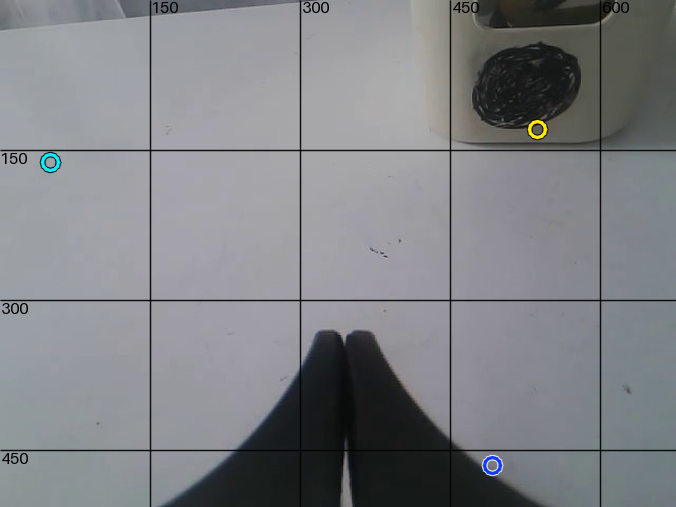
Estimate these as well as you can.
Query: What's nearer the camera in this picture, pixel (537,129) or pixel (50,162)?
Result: That's pixel (537,129).
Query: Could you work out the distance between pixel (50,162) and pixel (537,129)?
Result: About 40.3 cm apart.
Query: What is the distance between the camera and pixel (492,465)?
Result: Somewhere near 22.3 cm.
